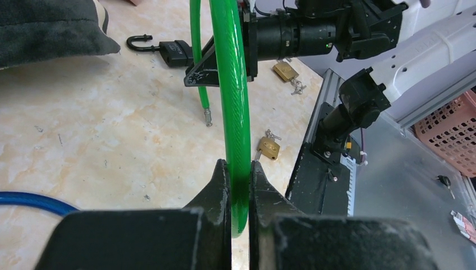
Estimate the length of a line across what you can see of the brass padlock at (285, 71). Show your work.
Physical size ~ 5.3 cm
Endpoints: (277, 63), (292, 78)
Apparent size = sqrt((292 - 277)**2 + (78 - 63)**2) = 21 px
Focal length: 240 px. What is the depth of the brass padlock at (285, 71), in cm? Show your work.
Depth = focal length * physical size / apparent size = 240 * 5.3 / 21 = 60.6 cm
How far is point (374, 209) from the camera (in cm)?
47.0
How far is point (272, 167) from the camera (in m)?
0.414
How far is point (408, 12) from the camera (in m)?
0.296
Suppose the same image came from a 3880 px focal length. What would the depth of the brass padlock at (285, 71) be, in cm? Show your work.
Depth = focal length * physical size / apparent size = 3880 * 5.3 / 21 = 979.2 cm
